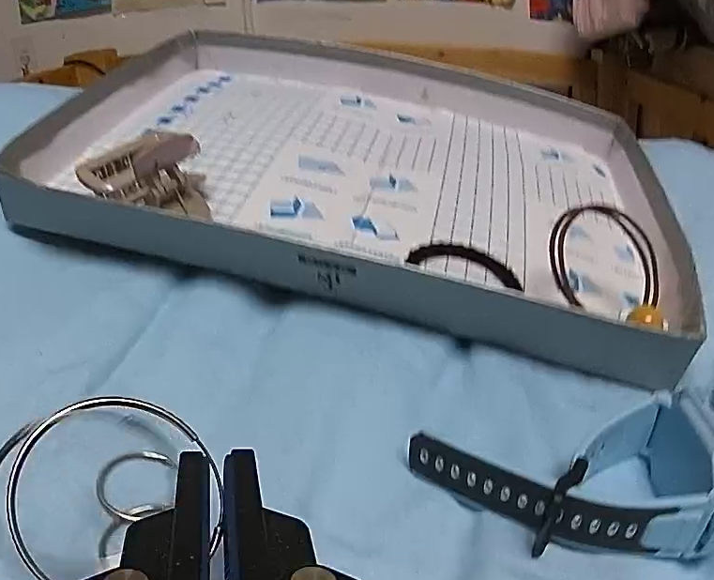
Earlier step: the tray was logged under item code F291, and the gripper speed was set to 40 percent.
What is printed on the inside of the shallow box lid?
It has printed grid lines and small blue diagrams on a white background.
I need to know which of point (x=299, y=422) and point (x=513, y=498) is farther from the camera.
point (x=299, y=422)
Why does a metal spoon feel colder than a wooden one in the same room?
Metal conducts heat away from your hand faster than wood does.
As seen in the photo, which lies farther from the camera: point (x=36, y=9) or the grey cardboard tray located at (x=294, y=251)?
point (x=36, y=9)
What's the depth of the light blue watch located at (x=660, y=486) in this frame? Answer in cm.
17.1 centimeters
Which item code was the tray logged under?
The tray was logged under item code F291.
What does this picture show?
A black gripper is over a light blue cloth with a watch and silver rings on it, in front of a shallow grey box lid holding a hair clip and hair ties.
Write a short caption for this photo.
Small accessories in and around a box lid, seen from a gripper.
